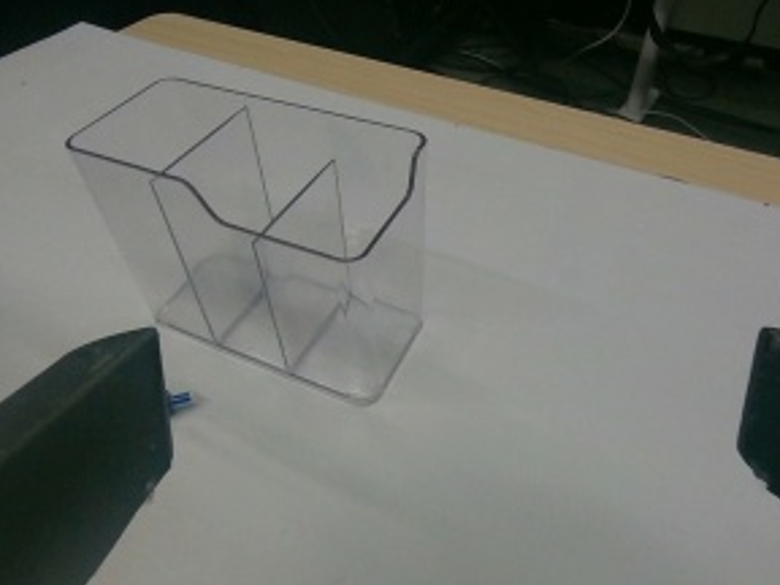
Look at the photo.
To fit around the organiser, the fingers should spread 14 cm.
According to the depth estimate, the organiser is 20 cm from the camera.
